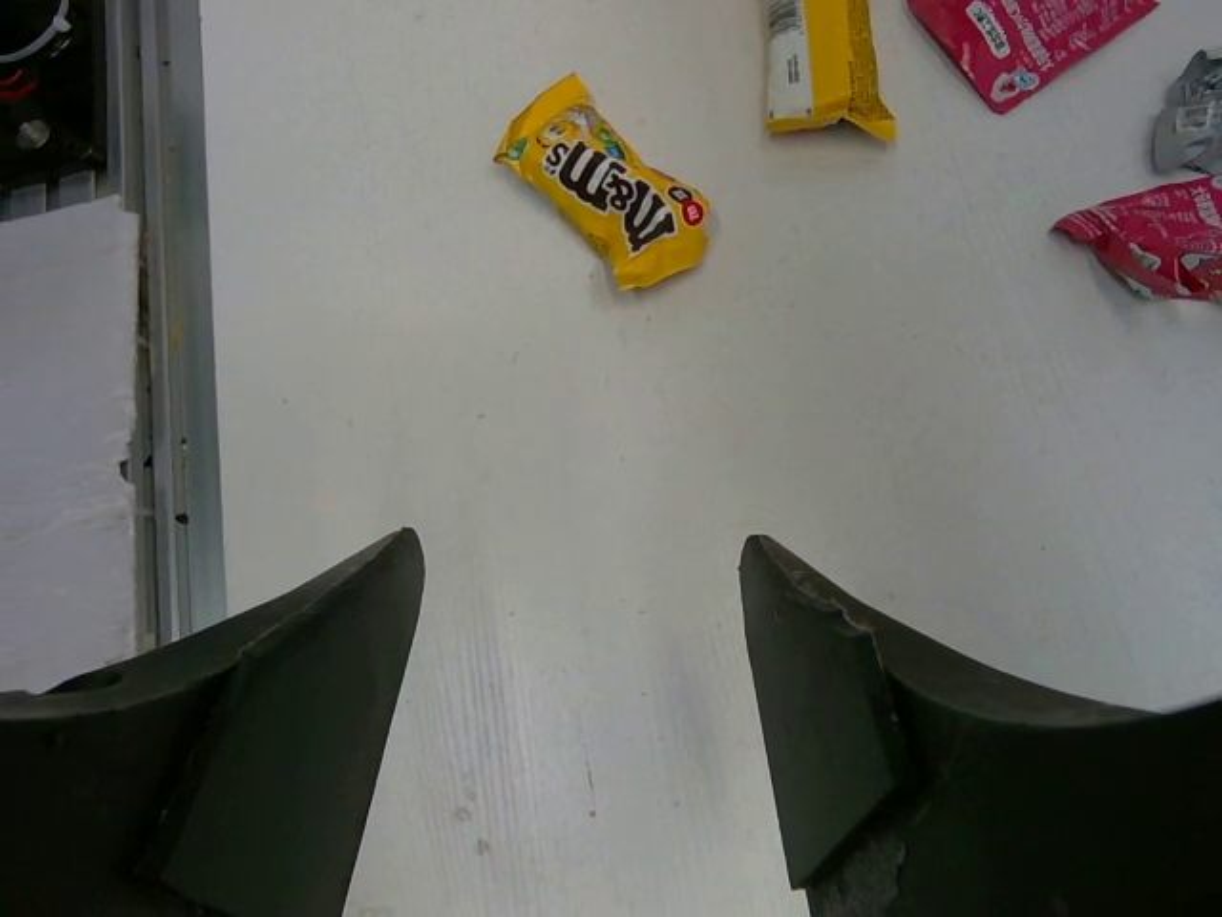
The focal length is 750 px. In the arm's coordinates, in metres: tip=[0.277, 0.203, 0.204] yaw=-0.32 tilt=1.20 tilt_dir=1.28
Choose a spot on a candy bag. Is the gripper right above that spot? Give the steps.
Candy bag: pixel (1156, 237)
Spot straight below the gripper: (628, 637)
Error right in the picture ≈ 0.234 m
Error up in the picture ≈ 0.169 m
Picture right, in the arm's axes = (cos(yaw), sin(yaw)) = (cos(-0.32), sin(-0.32)) = (0.949, -0.315)
Picture up, in the arm's axes = (-sin(yaw), cos(yaw)) = (0.315, 0.949)
Move = error right * picture right + error up * picture up = 0.234 * (0.949, -0.315) + 0.169 * (0.315, 0.949) = (0.275, 0.087) m
Goal = tip + move = (0.277, 0.203) + (0.275, 0.087) = (0.552, 0.290) m
Length of the move = sqrt(0.275^2 + 0.087^2) = 0.288 m
Lined up (within 0.02 m)? 0.288 >= 0.02, so no
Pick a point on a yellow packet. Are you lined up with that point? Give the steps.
Yellow packet: pixel (638, 218)
Spot straight below the gripper: (628, 637)
Error right in the picture ≈ 0.006 m
Error up in the picture ≈ 0.188 m
Picture right, in the arm's axes = (cos(yaw), sin(yaw)) = (cos(-0.32), sin(-0.32)) = (0.949, -0.315)
Picture up, in the arm's axes = (-sin(yaw), cos(yaw)) = (0.315, 0.949)
Move = error right * picture right + error up * picture up = 0.006 * (0.949, -0.315) + 0.188 * (0.315, 0.949) = (0.065, 0.177) m
Goal = tip + move = (0.277, 0.203) + (0.065, 0.177) = (0.342, 0.380) m
Length of the move = sqrt(0.065^2 + 0.177^2) = 0.189 m
Lined up (within 0.02 m)? 0.189 >= 0.02, so no
